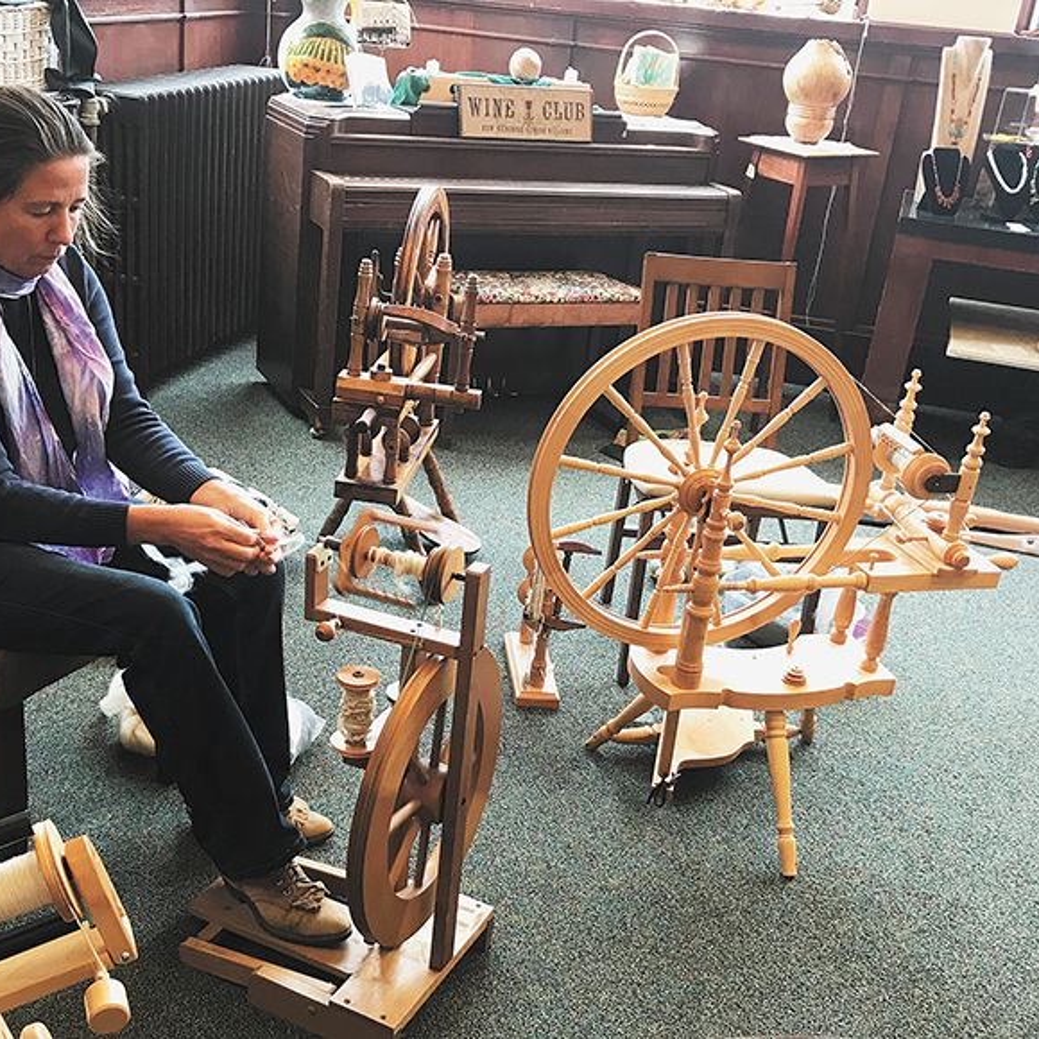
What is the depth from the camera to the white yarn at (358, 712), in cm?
161.0
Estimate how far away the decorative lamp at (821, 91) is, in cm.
396.3
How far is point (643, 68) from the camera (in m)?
4.098
